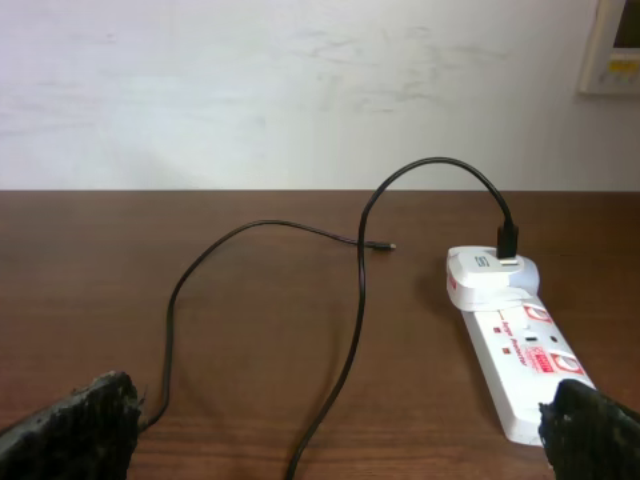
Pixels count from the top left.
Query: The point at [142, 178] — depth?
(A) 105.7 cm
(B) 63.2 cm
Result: B
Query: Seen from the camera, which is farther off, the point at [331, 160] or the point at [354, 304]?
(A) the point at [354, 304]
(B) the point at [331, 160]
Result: B
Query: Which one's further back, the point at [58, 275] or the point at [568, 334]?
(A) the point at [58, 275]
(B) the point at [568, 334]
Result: A
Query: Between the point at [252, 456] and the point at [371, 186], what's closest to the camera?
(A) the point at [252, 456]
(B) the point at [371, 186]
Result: A
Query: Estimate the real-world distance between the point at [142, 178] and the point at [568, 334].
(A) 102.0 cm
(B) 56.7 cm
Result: B
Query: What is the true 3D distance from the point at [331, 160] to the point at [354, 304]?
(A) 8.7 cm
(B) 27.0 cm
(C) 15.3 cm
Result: B
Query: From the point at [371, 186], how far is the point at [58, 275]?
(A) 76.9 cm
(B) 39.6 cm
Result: B
